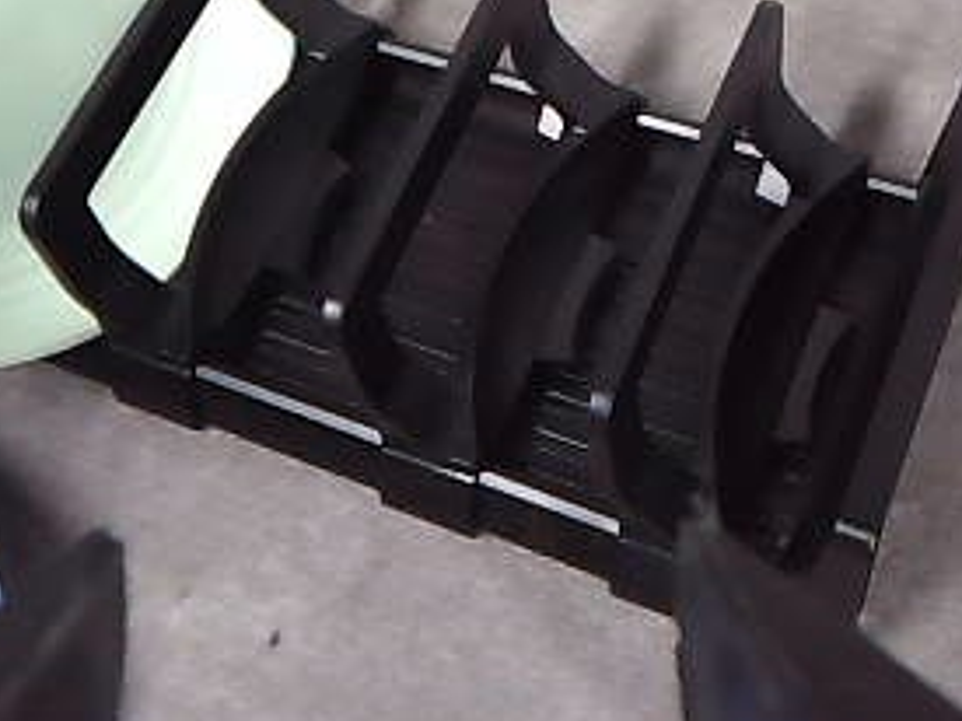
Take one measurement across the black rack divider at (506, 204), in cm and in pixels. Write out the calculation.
Physical size ~ 18.2 cm
Endpoints: (104, 70), (940, 349)
Size in pixels = sqrt((940 - 104)**2 + (349 - 70)**2) = 881 px
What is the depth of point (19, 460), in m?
0.388
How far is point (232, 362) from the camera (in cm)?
37.5
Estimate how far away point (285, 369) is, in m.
0.375
